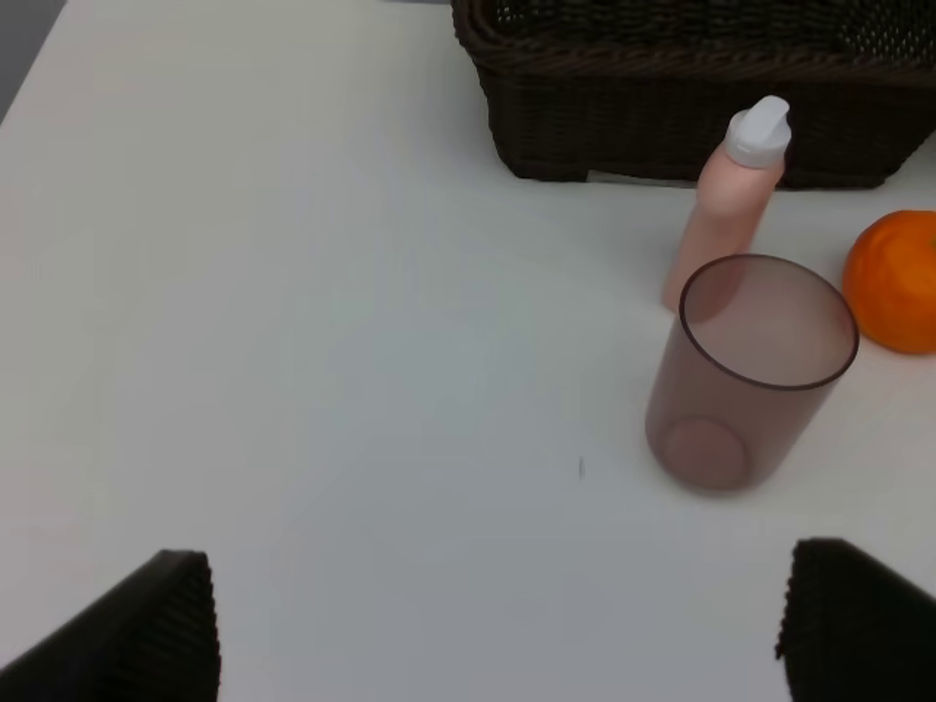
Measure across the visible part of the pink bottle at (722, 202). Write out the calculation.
Real size ~ 3.2 cm
Edge pixels: (697, 191), (760, 219)
Apparent size = sqrt((760 - 697)**2 + (219 - 191)**2) = 69 px
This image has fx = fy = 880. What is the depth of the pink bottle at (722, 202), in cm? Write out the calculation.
Depth = focal length * real size / apparent size = 880 * 3.2 / 69 = 40.8 cm
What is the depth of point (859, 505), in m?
0.413
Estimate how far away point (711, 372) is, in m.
0.337
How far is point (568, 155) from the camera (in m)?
0.507
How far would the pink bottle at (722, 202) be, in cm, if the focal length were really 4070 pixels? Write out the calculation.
Depth = focal length * real size / apparent size = 4070 * 3.2 / 69 = 188.8 cm
